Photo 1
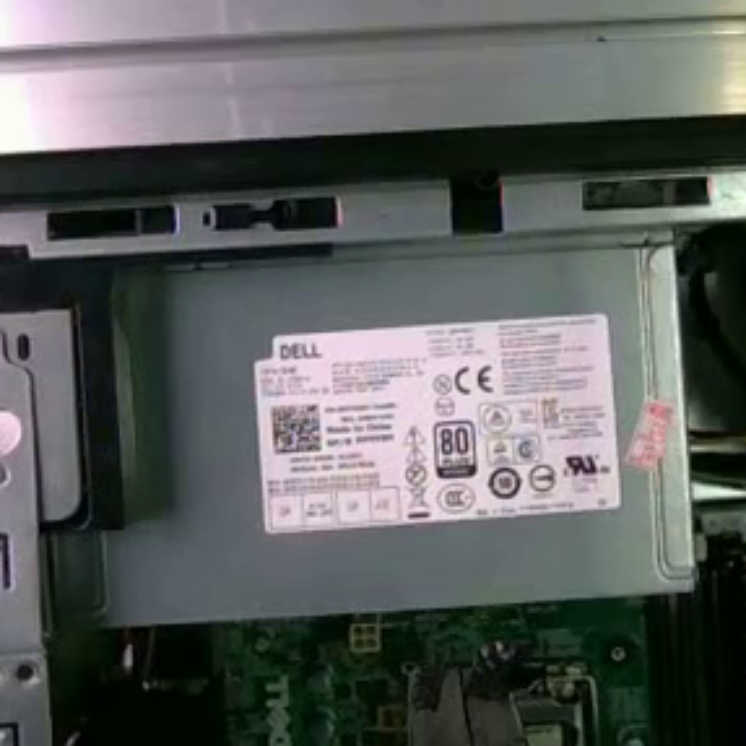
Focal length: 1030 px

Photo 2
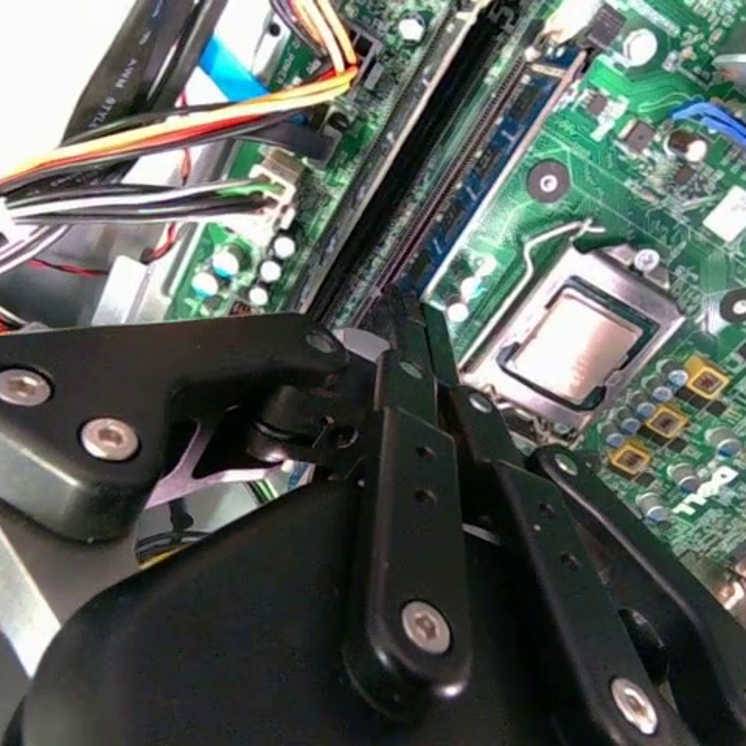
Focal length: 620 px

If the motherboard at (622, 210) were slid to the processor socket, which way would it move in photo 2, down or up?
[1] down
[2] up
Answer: [1]
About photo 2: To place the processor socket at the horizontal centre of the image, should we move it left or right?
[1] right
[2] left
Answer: [2]
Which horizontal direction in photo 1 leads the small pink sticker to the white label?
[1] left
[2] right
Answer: [1]
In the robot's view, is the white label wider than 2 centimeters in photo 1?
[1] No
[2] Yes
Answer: [2]
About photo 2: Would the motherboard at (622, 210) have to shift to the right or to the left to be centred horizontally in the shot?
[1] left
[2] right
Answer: [1]
